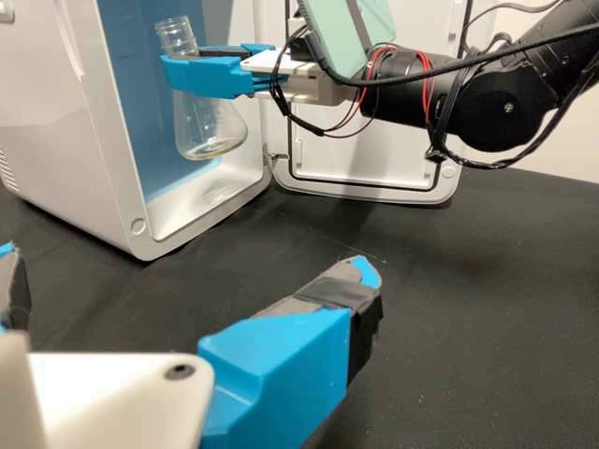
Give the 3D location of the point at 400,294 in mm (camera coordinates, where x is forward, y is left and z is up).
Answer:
(468, -115, -76)

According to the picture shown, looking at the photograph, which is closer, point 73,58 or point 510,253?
point 73,58

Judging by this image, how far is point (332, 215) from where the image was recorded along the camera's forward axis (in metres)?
0.612

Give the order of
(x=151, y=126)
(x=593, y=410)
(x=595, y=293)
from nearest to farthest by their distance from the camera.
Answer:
1. (x=593, y=410)
2. (x=595, y=293)
3. (x=151, y=126)

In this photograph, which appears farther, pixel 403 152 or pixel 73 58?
pixel 403 152

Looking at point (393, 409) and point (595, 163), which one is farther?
point (595, 163)

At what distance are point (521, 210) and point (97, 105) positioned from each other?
567 mm

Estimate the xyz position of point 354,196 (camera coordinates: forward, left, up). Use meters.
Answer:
(0.645, -0.088, 0.045)

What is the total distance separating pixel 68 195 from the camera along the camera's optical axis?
51.9 cm

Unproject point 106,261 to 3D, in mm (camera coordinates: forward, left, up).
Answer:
(525, 237, -44)

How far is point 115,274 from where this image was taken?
0.504 m

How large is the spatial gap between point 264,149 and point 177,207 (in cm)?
16.1

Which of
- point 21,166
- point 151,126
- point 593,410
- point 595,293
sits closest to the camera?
point 593,410

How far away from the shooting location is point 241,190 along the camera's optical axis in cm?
62.5

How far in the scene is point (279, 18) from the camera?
539 mm

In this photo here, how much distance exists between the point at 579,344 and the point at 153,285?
1.459 feet

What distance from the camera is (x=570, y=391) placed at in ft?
1.193

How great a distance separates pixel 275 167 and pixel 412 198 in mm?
213

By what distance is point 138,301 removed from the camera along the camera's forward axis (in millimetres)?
463

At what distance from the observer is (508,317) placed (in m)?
0.438

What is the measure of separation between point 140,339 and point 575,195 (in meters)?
0.643

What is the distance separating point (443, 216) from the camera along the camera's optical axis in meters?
0.606

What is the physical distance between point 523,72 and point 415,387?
0.882 feet
